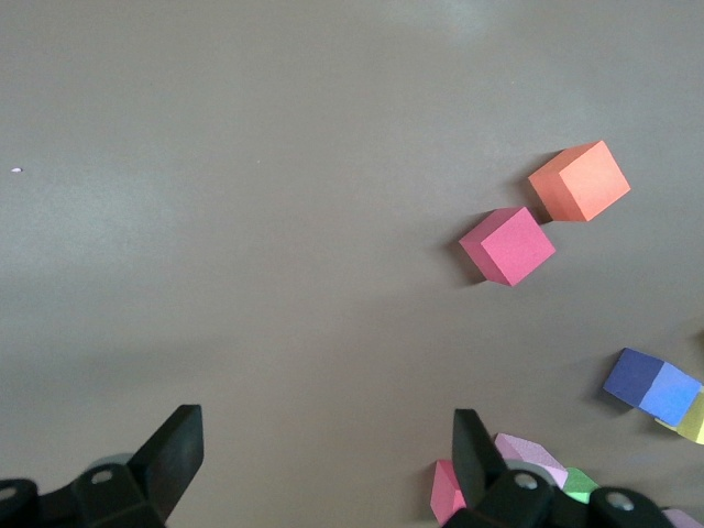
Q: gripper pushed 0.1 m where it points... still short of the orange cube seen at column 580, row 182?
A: Yes
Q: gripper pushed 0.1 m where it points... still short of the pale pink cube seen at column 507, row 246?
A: Yes
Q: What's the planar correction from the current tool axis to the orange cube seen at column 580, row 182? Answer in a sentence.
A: The sideways and vertical offset from the gripper's axis to the orange cube seen at column 580, row 182 is 0.242 m right and 0.127 m up.
